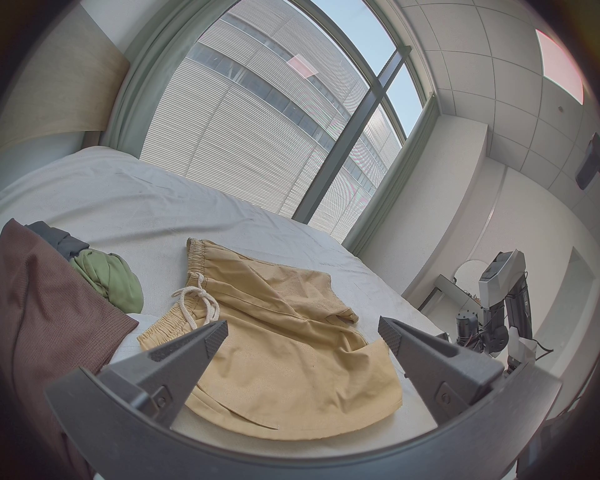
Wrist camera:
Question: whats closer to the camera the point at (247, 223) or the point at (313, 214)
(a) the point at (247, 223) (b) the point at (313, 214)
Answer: (a) the point at (247, 223)

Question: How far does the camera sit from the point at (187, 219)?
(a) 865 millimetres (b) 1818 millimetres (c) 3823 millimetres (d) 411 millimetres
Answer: (d) 411 millimetres

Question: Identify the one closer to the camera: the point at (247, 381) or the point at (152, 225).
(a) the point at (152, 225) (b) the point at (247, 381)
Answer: (b) the point at (247, 381)

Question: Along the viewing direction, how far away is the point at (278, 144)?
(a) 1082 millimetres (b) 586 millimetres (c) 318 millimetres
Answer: (a) 1082 millimetres

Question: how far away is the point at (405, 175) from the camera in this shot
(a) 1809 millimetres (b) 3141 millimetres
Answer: (a) 1809 millimetres

